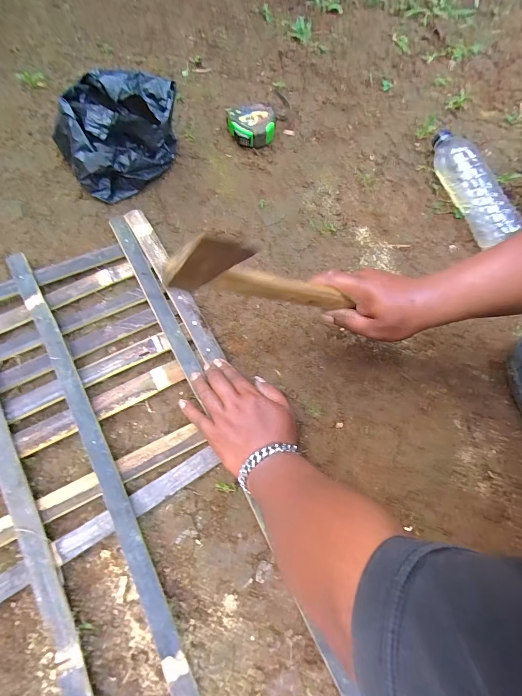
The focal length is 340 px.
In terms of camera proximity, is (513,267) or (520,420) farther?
(520,420)

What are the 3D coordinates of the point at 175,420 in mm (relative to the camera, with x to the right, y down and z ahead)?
(-115, 97, 453)

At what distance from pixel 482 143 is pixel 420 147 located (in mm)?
116

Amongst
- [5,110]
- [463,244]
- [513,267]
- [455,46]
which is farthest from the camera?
[455,46]

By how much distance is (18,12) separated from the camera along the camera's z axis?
73.9cm

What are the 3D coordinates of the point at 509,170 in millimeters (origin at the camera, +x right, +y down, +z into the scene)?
(450, -322, 612)

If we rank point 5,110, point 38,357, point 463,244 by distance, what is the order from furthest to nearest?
1. point 5,110
2. point 463,244
3. point 38,357

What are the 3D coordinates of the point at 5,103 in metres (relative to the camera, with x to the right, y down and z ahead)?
(-0.487, -0.466, 0.645)

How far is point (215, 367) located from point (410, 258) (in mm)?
364

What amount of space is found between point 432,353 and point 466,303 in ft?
0.559

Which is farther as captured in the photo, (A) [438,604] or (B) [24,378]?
(B) [24,378]

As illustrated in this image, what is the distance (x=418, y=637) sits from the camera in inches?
5.30

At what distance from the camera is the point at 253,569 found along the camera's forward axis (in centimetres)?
39.7

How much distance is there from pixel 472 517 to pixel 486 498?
32mm

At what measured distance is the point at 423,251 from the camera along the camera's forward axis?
55.8 cm

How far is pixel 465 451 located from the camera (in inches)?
17.89

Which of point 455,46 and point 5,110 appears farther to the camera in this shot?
point 455,46

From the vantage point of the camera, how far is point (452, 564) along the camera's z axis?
0.152 m

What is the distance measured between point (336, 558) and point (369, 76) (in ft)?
2.765

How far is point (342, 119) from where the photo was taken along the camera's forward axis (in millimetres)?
643

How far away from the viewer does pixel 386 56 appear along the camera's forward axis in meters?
0.704

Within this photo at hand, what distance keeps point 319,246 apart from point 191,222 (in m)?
0.212

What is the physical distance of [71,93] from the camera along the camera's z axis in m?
0.504
